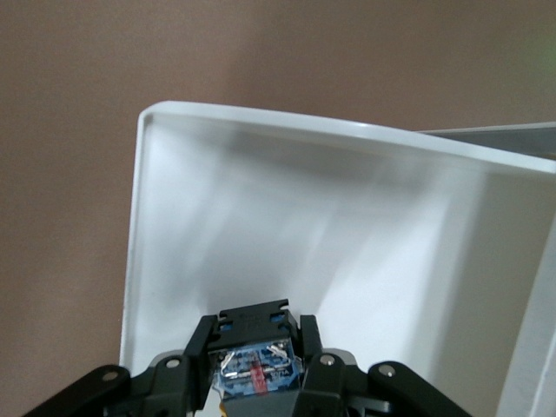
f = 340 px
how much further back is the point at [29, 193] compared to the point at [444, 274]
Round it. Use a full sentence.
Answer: Depth-wise, the point at [29, 193] exceeds the point at [444, 274] by 5 cm.
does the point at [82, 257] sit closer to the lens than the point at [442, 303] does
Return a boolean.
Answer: False
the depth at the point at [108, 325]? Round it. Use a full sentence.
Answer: Relative to the camera, the point at [108, 325] sits at a depth of 29 cm.
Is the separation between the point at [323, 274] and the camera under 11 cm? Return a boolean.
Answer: False
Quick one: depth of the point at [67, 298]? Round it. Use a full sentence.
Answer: The point at [67, 298] appears at a camera distance of 28 cm.
